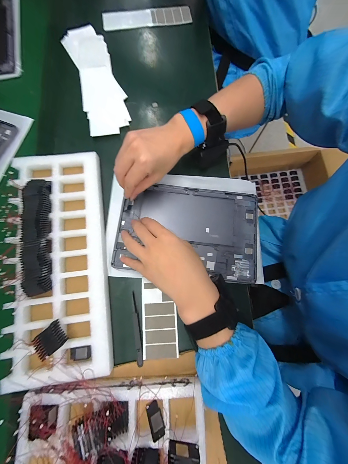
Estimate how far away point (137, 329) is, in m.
0.290
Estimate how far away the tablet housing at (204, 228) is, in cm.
33.5
